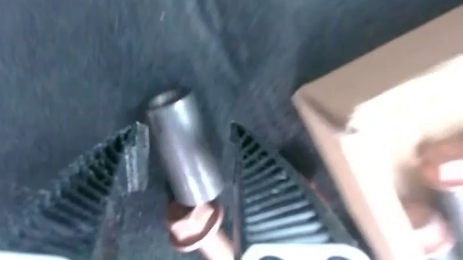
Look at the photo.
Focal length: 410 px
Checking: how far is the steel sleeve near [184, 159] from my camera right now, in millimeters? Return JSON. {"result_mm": 131}
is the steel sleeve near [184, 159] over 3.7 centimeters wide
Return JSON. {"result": false}
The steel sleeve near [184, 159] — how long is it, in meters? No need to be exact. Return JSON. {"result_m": 0.04}
